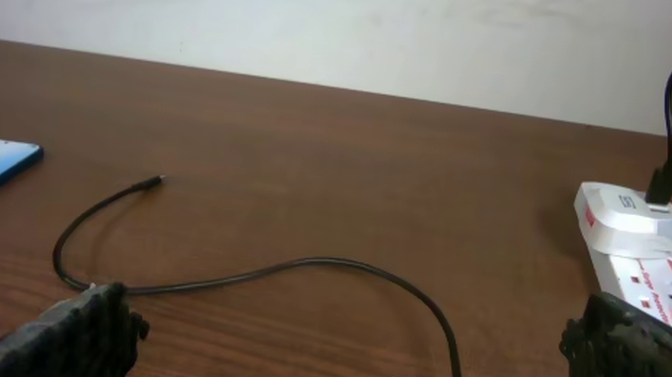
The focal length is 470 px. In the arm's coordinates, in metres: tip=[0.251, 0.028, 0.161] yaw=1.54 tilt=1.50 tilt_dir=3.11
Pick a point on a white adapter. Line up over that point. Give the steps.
White adapter: pixel (639, 212)
Where the gripper would land: below the image
Offset right in the image ≈ 0.209 m
Offset up in the image ≈ 0.208 m
Image right, in the arm's axes = (cos(yaw), sin(yaw)) = (cos(1.54), sin(1.54)) = (0.031, 1.000)
Image up, in the arm's axes = (-sin(yaw), cos(yaw)) = (-1.000, 0.031)
Move = offset right * image right + offset up * image up = 0.209 * (0.031, 1.000) + 0.208 * (-1.000, 0.031) = (-0.202, 0.215) m
New position = tip + move = (0.251, 0.028) + (-0.202, 0.215) = (0.049, 0.243) m
Distance to move = sqrt((-0.202)^2 + 0.215^2) = 0.295 m
Already lined up (within 0.02 m)? 0.295 >= 0.02, so no
